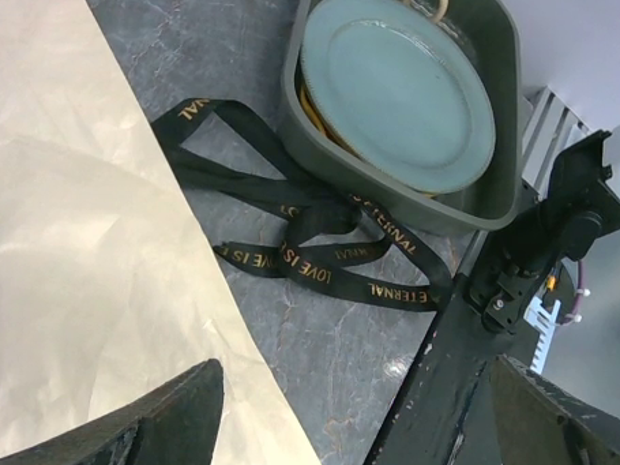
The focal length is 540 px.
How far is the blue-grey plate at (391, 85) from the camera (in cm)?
49.9
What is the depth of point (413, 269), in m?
0.51
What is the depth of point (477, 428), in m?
0.48
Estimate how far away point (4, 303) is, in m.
0.32
